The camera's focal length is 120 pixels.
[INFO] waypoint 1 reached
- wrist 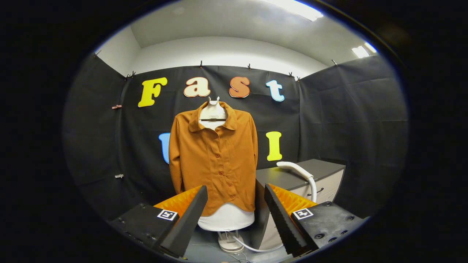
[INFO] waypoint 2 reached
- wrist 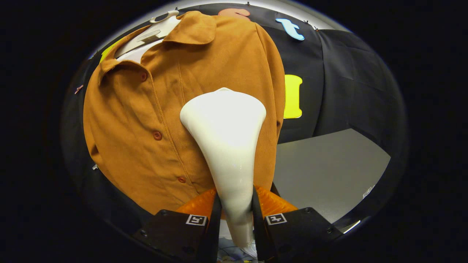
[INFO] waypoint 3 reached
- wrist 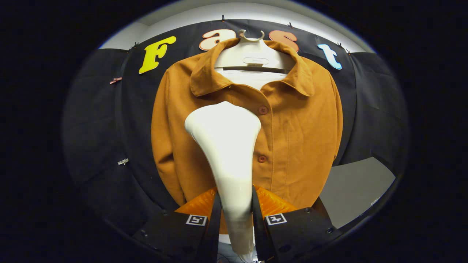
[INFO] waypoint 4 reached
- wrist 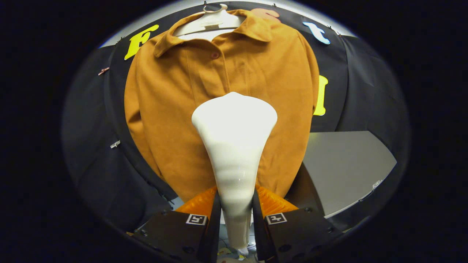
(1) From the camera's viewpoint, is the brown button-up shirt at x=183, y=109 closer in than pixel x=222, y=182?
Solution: Nope.
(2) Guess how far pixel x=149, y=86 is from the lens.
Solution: 16.3 cm.
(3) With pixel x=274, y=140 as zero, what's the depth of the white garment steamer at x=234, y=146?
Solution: -10.9 cm.
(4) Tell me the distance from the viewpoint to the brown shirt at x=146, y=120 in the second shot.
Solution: 13.1 cm.
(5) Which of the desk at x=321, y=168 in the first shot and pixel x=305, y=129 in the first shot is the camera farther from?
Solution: Pixel x=305, y=129 in the first shot.
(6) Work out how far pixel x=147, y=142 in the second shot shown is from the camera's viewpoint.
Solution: 14.5 cm.
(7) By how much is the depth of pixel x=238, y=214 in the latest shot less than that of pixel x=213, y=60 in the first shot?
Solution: 84.7 cm.
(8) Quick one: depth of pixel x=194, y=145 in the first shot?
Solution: 51.0 cm.
